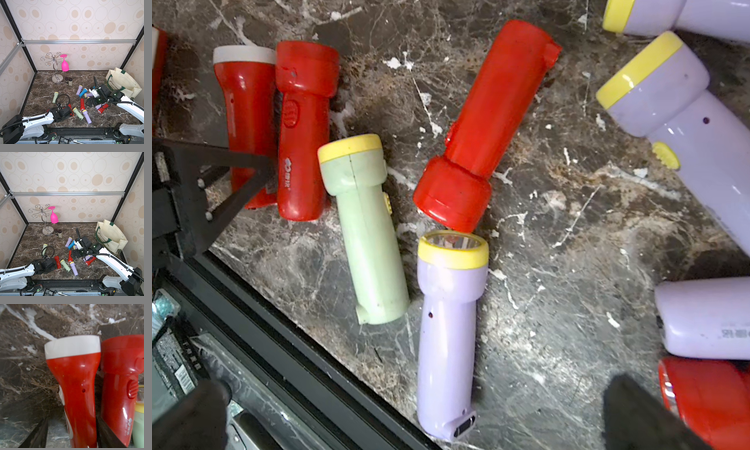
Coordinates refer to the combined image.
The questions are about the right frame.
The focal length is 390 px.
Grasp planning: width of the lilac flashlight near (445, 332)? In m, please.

0.036 m

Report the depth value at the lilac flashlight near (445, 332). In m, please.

0.242 m

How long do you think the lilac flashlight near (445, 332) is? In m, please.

0.128 m

